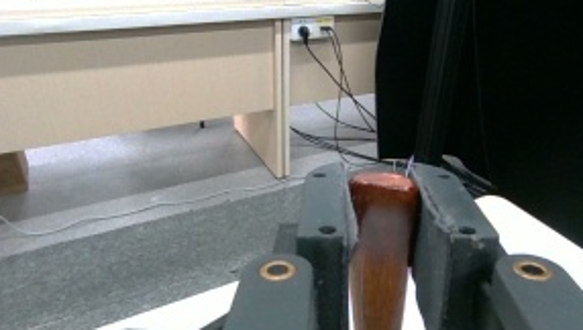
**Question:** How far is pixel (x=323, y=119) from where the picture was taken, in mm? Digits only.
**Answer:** 2458

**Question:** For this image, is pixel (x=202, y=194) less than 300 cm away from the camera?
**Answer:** yes

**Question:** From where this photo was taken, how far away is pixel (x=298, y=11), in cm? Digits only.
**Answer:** 156.8

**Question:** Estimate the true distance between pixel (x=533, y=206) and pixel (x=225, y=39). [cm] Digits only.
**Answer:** 116.7

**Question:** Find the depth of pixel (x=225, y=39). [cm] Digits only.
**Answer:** 154.3

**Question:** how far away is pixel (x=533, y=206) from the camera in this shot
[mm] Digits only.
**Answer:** 1353

